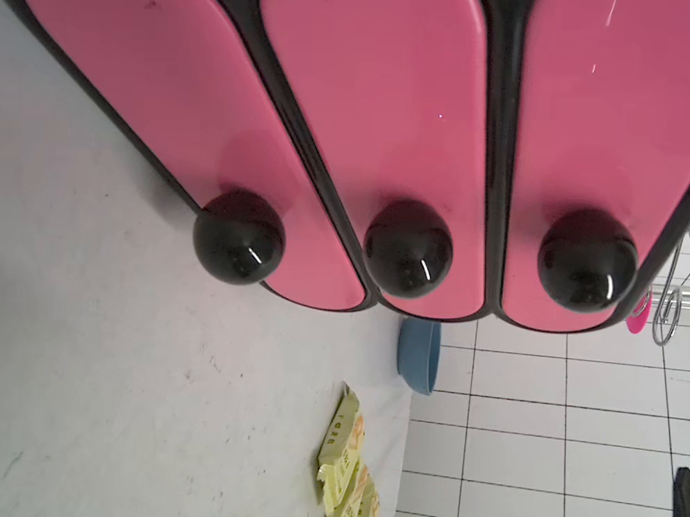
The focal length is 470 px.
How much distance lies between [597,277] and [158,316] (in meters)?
0.15

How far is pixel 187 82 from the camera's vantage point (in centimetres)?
12.6

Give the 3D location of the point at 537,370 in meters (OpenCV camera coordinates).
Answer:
(0.350, 0.191, 0.793)

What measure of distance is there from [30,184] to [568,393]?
2.690 feet

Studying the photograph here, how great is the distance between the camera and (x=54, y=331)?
0.15m

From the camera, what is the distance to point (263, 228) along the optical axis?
0.16m

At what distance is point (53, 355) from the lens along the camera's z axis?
0.15 meters

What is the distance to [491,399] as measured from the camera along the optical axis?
790 mm

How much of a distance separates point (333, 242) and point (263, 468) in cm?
16.9

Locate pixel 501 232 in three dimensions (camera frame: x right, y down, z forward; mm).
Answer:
(50, -8, 142)

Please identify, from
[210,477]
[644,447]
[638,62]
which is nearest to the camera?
[638,62]

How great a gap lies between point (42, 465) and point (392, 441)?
0.56 meters

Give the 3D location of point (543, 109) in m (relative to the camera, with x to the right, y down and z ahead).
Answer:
(0.044, -0.031, 0.100)

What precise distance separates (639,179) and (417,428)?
0.76 meters

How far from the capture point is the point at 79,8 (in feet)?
0.39

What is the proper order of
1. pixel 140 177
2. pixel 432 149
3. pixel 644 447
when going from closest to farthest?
pixel 432 149
pixel 140 177
pixel 644 447

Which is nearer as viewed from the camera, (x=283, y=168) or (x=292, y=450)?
(x=283, y=168)

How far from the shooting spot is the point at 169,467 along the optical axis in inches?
7.79

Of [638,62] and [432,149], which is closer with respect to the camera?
[638,62]

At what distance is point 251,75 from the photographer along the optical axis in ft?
0.38

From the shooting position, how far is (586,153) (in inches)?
4.23

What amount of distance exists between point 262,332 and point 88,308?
0.12 meters

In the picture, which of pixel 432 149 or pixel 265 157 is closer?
pixel 432 149
